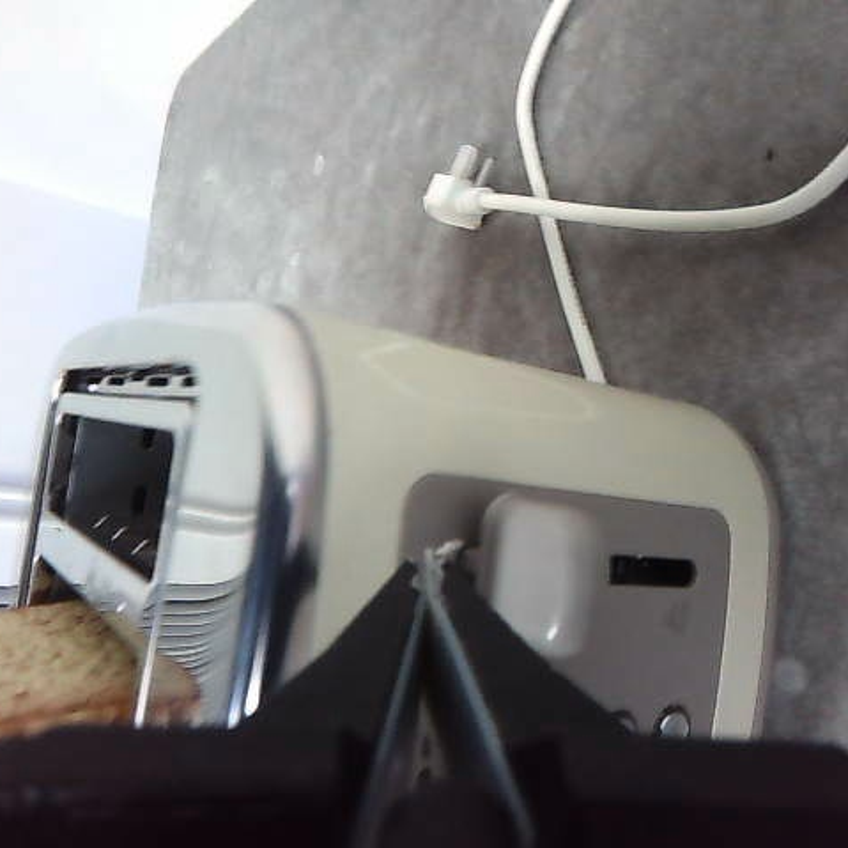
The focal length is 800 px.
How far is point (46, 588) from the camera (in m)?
0.29
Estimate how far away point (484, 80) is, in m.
0.43
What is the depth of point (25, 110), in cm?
127.2
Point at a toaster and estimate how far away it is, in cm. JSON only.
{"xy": [246, 461], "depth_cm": 15.9}
